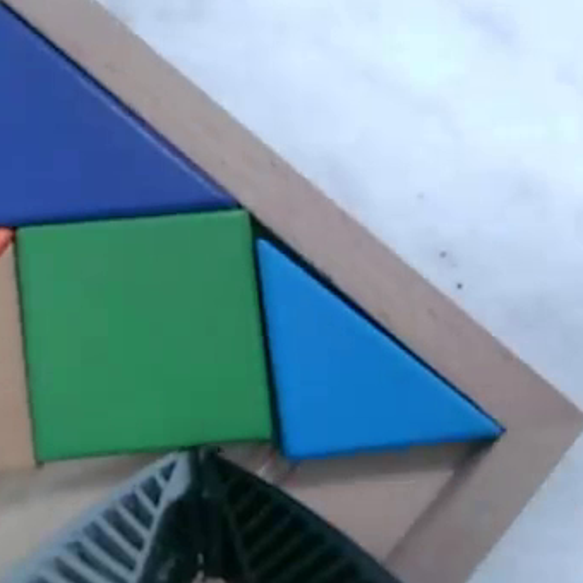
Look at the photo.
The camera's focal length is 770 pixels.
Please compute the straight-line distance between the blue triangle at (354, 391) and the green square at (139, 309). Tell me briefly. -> Straight line: 3.4 centimetres.
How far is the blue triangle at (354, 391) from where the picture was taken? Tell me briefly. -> 11.6 centimetres.
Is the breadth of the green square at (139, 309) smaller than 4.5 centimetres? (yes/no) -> Yes.
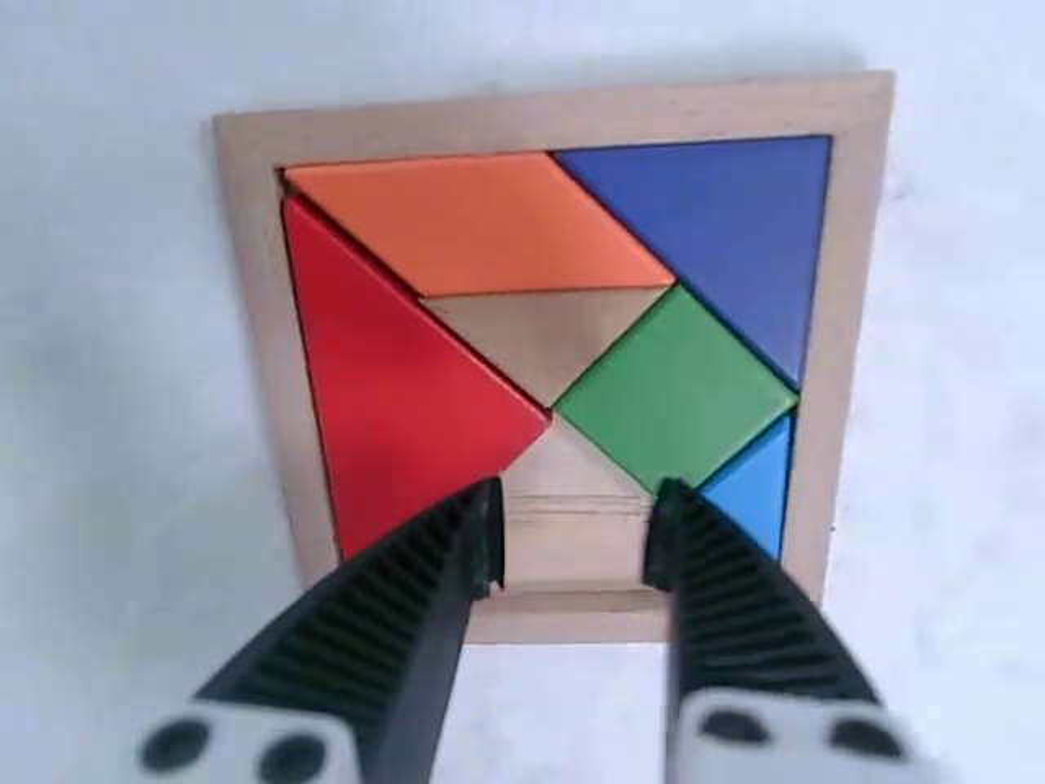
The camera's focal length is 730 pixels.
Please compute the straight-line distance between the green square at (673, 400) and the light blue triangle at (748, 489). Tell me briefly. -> Straight line: 2.6 centimetres.
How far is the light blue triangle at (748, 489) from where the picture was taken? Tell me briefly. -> 15.3 centimetres.
